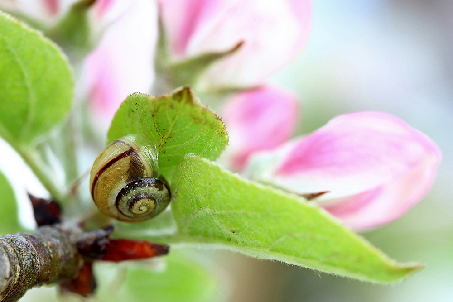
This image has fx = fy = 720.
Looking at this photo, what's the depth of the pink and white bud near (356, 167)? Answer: ~0.123 metres
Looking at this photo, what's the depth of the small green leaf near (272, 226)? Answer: ~0.099 metres
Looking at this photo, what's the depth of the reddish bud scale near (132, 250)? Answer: ~0.117 metres
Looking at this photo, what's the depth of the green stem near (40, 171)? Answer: ~0.129 metres
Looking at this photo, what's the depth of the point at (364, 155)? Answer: ~0.123 metres
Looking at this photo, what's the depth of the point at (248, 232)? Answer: ~0.102 metres
